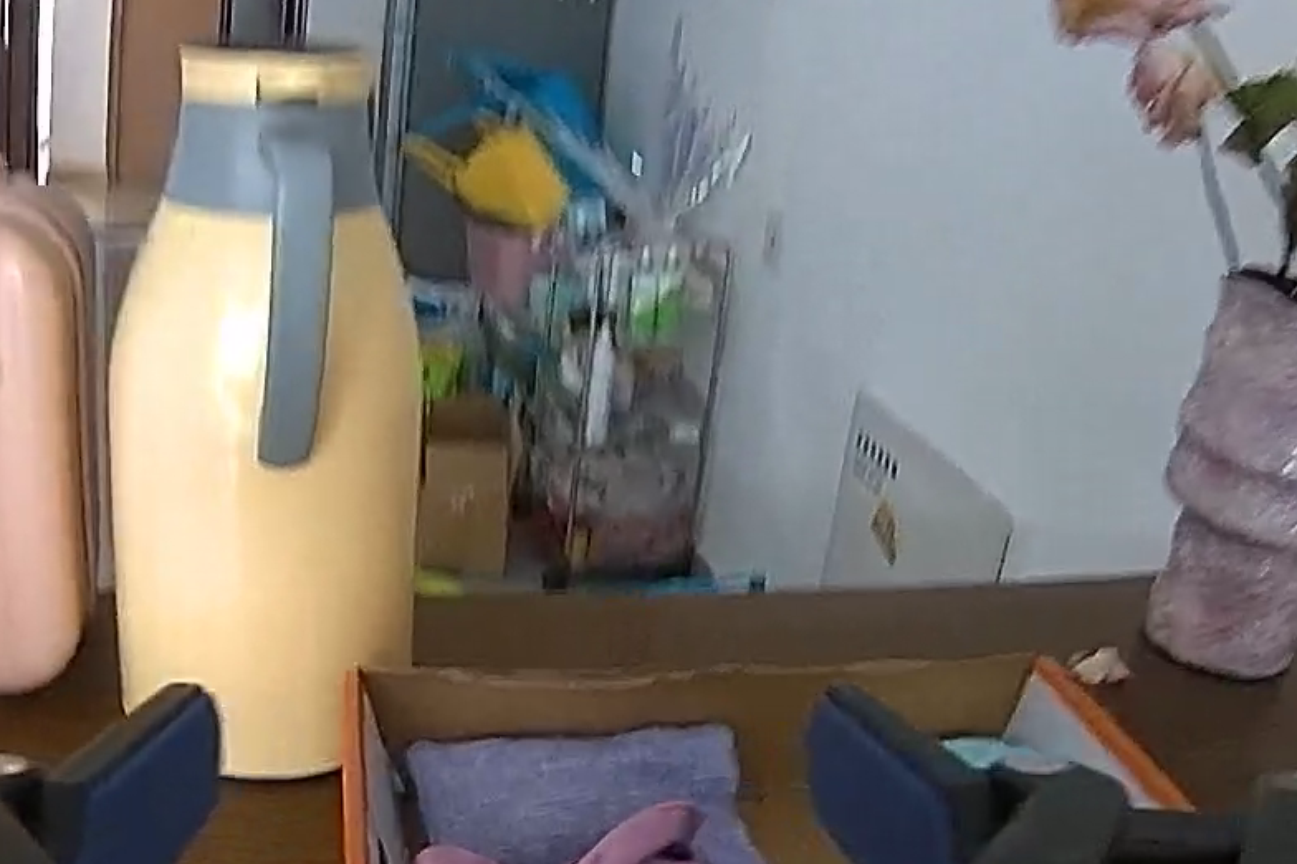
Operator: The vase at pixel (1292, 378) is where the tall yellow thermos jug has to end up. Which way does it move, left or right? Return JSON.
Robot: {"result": "right"}
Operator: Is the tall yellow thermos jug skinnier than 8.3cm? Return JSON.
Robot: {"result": false}
